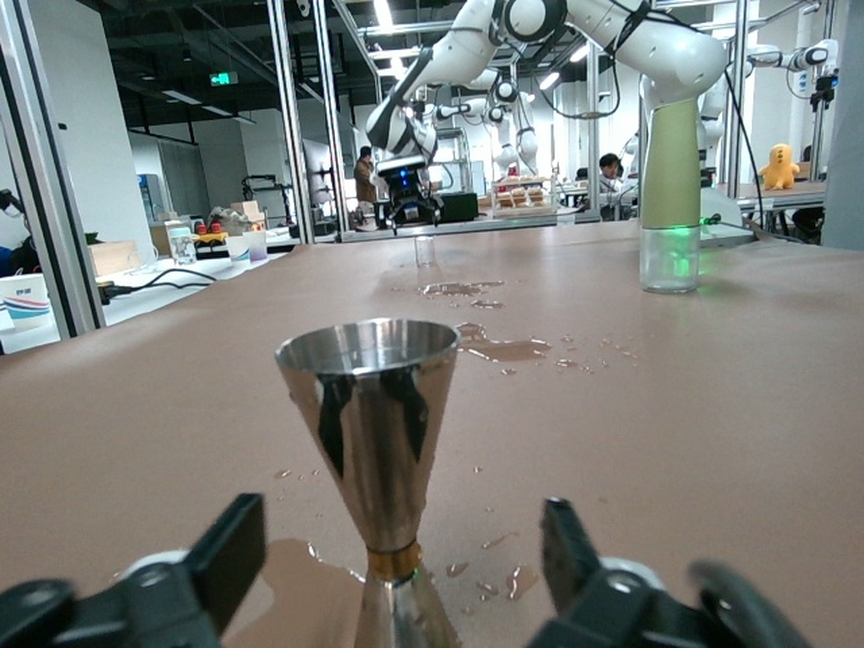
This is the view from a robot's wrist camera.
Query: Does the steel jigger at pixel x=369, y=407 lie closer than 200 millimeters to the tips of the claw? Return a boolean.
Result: True
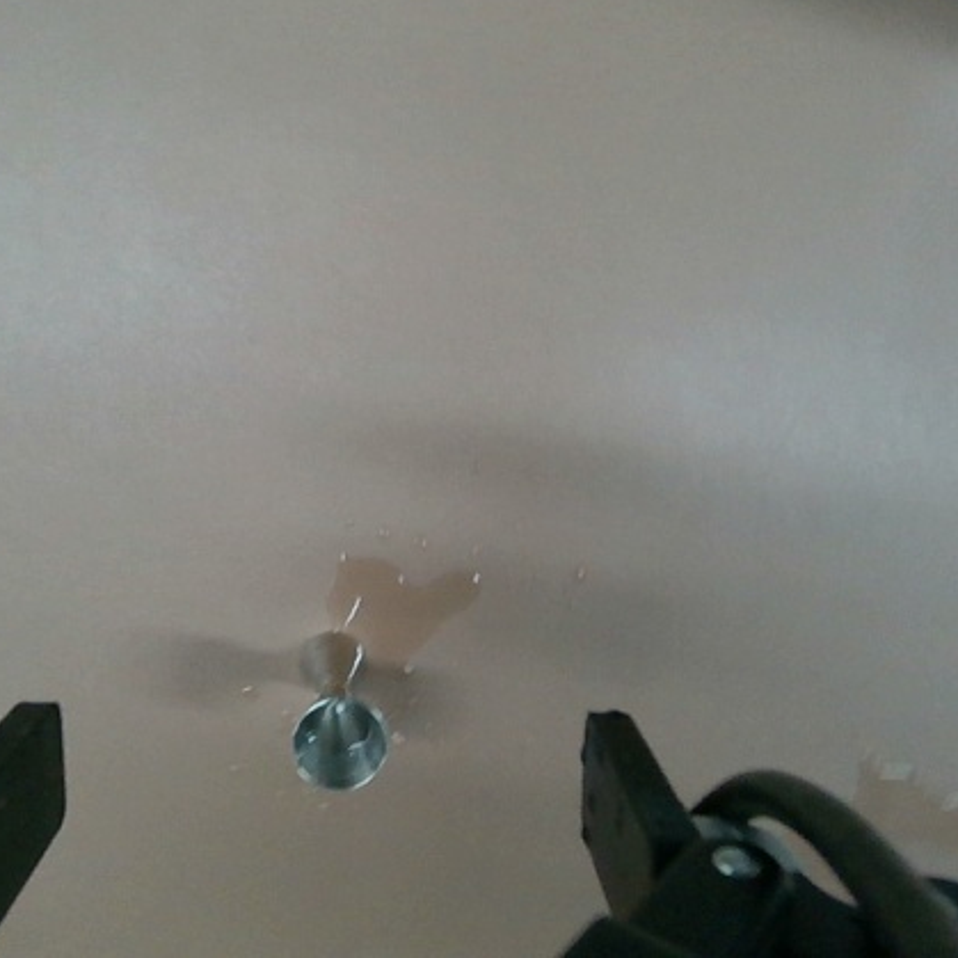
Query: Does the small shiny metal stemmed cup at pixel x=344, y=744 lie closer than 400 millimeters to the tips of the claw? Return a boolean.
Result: True
